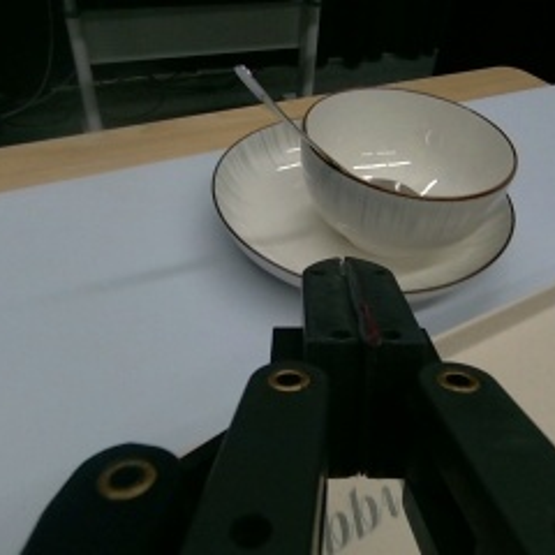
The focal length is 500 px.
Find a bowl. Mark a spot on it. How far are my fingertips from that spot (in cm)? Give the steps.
Where the fingertips would meet: pixel (336, 311), depth ~ 11.4 cm
Bowl: pixel (408, 137), depth ~ 31.2 cm
Forward = object depth - fingertip depth = 31.2 - 11.4 = 19.8 cm
Right of the fingertips ~ 6.1 cm
Down from the fingertips ~ -9.5 cm
Distance = sqrt(forward**2 + right**2 + down**2) = sqrt(19.8**2 + 6.1**2 + (-9.5)**2) = 22.8 cm
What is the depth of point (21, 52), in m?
1.584
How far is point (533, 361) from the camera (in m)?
0.253
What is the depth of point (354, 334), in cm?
8.5
